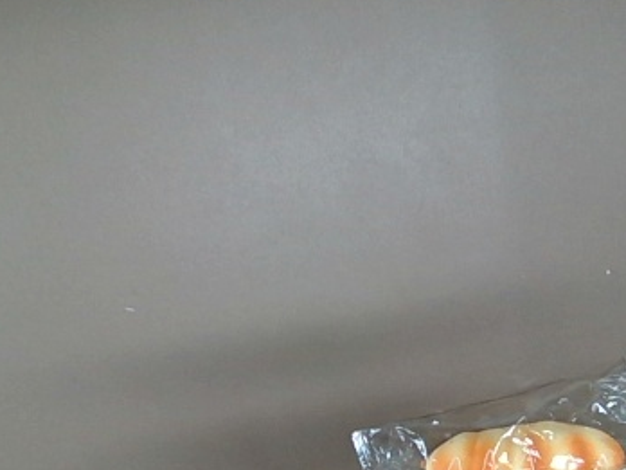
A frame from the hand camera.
- In this picture, how far from the camera is pixel (36, 325)? A rough figure will do. Answer in a sentence.
- The depth is 497 mm.
- What's the spatial distance between pixel (558, 443) and pixel (544, 9)? A rough figure will do. Tell me briefly.
- Estimated: 288 mm.
- From this vantage point, how far off is pixel (544, 9)? A rough figure will do. Answer in a sentence.
- I'd estimate 476 mm.
- Pixel (517, 433) is how far from the camera? A rough figure will do. Tell me briefly.
- 458 mm.
- Work out how far pixel (522, 11) is from the camera's viewpoint. A rough figure will do. Answer in a sentence.
- I'd say 477 mm.
